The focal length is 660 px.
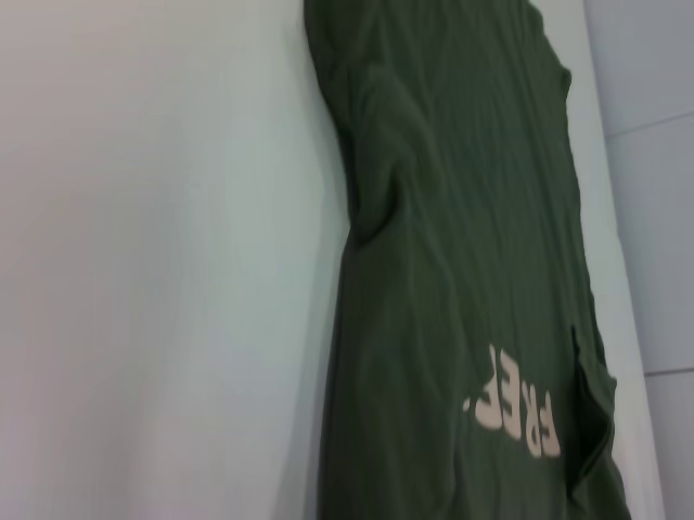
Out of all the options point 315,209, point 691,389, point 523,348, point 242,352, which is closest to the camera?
point 242,352

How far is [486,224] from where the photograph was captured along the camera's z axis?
0.45 meters

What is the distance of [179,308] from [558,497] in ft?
1.20

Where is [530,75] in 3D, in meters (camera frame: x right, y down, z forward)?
(0.187, -0.186, 0.651)

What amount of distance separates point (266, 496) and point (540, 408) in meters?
0.31

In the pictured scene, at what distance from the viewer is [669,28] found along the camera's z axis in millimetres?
1039

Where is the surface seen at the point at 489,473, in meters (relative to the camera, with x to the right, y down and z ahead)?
(0.083, 0.116, 0.369)

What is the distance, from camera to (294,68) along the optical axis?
0.920ft

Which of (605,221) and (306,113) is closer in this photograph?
(306,113)

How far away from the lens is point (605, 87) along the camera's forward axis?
107.5 centimetres

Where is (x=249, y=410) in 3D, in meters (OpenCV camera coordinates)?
(-0.029, 0.047, 0.212)

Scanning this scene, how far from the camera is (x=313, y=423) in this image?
240mm

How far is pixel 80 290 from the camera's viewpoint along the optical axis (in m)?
0.17

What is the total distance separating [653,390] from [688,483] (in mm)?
125

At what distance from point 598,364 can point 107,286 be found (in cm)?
51.6

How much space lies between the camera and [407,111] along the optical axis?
321mm

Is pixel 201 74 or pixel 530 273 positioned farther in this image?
pixel 530 273

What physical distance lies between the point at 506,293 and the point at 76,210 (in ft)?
1.13

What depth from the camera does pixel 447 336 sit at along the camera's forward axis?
0.966 feet

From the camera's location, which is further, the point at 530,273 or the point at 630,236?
the point at 630,236

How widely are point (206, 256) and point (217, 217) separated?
0.02 metres

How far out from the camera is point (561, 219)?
2.111 ft

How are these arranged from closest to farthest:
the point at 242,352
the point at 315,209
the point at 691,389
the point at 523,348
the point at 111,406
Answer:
the point at 111,406, the point at 242,352, the point at 315,209, the point at 523,348, the point at 691,389
